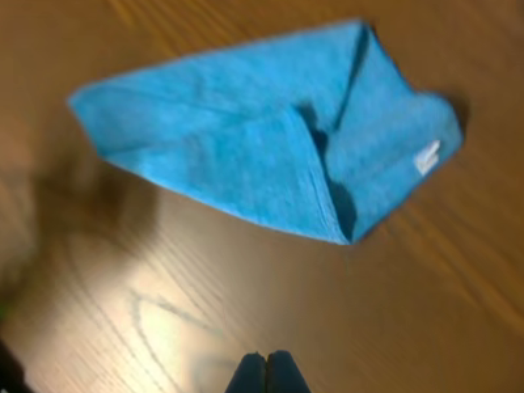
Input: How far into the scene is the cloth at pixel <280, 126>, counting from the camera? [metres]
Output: I'd estimate 0.406 metres.
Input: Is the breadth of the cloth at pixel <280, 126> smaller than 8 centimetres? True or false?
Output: False.
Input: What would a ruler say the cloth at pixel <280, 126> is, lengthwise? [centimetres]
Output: Estimated 30.0 centimetres.
